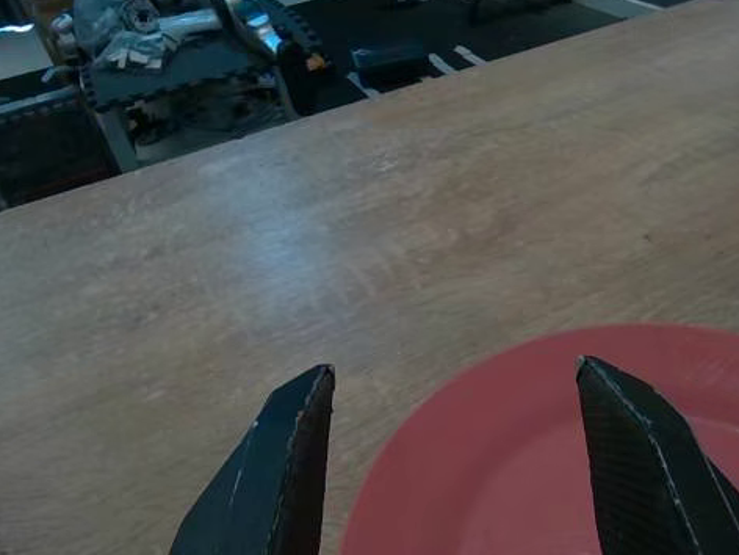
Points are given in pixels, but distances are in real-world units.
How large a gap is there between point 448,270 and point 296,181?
142mm

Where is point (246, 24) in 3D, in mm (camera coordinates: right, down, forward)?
(-263, -544, 1424)

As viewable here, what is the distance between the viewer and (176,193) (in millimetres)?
432

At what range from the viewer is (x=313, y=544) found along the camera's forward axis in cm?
8.9

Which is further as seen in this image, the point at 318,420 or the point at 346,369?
the point at 346,369

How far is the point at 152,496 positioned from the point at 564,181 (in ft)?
0.91

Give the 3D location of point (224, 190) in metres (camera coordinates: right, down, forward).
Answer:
(-0.094, -0.056, 0.426)

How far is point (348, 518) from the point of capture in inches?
7.94

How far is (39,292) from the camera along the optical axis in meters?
0.36

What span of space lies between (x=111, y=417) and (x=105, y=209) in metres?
0.20

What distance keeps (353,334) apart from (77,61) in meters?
1.63

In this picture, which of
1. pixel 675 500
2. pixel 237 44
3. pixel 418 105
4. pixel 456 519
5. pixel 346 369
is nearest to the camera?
pixel 675 500

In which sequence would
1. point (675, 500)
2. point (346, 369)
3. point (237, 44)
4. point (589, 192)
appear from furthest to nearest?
point (237, 44) > point (589, 192) > point (346, 369) > point (675, 500)

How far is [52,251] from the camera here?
1.290 feet

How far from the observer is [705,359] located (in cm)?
23.7

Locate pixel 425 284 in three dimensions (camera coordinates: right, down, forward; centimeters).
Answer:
(2.8, 0.4, 31.8)

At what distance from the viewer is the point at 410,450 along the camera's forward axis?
22.1cm

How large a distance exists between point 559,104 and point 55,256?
347 mm

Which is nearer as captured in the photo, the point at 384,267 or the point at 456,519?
the point at 456,519

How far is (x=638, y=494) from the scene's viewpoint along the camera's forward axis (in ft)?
0.26

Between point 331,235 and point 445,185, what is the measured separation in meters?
0.08

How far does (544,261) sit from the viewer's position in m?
0.32

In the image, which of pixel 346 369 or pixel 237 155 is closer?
pixel 346 369
